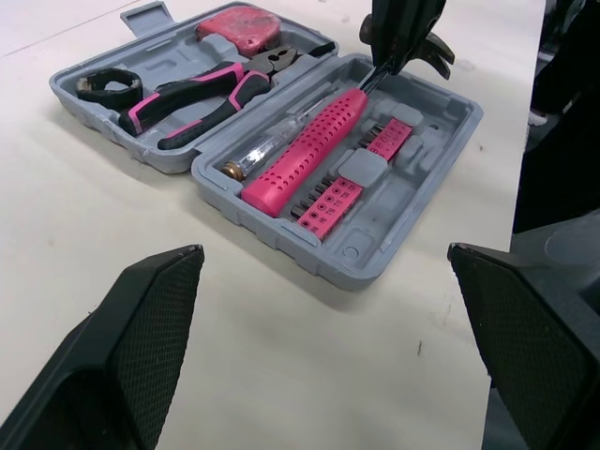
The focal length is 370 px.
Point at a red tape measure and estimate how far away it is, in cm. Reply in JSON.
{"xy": [238, 22], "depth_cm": 31.6}
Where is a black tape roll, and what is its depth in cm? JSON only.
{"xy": [102, 86], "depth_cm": 25.5}
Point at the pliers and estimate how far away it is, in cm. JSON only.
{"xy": [202, 88], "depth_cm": 25.8}
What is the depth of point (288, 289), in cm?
17.5
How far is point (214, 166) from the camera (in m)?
0.207
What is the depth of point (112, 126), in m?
0.212
